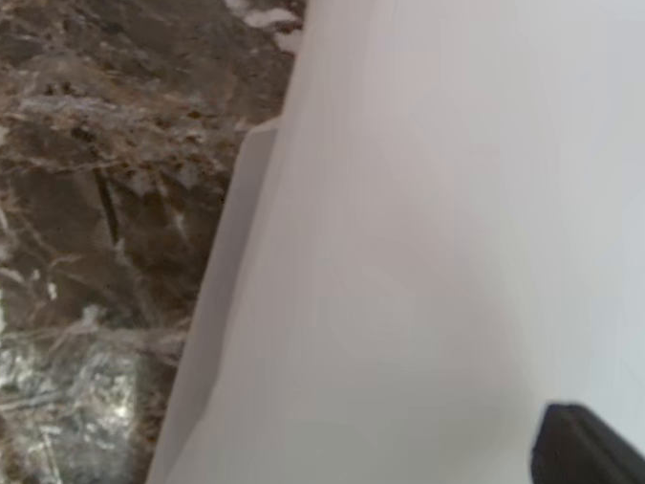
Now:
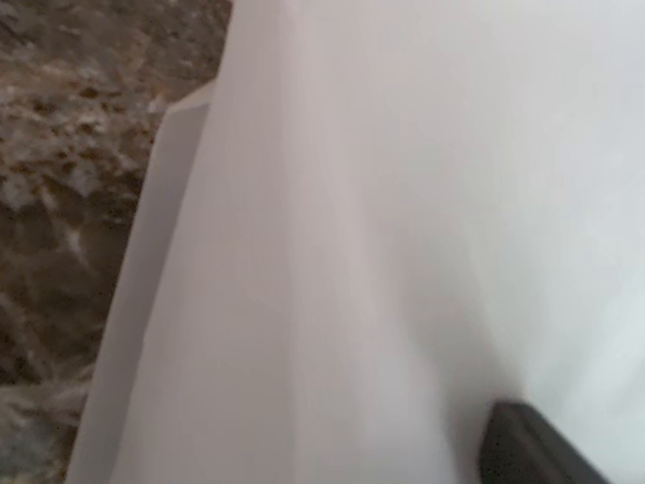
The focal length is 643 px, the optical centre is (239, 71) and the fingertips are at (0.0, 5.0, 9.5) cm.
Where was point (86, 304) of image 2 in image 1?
[184, 270]
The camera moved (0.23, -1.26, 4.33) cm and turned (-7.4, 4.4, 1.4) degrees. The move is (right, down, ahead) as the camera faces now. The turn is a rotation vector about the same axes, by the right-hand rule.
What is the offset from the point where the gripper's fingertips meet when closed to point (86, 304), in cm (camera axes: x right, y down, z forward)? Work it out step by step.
In image 1: (184, 270)
Lens distortion: small
Without the rotation = (184, 270) rotated by (7.4, -4.4, -1.4) degrees = (140, 185)
Parallax in y = 185 - 304 = -119 px
Pixels from centre = 185 - 71 = 114 px
Depth = (focal length · move down - pixels from centre · move ahead) / parallax = (643 · (-1.26) - 114 · 4.33) / (-119) = (-810.18 - 493.62) / (-119) = -1303.8 / (-119) = 11.0 cm
Right of the camera ≈ -2.6 cm
Down from the camera ≈ 3.7 cm
Offset = (right, down, depth) - fingertips = (-2.6, 3.7, 11.0) - (0.0, 5.0, 9.5) = (-2.6, -1.3, 1.5) cm
Is that point where the fingertips would close? no
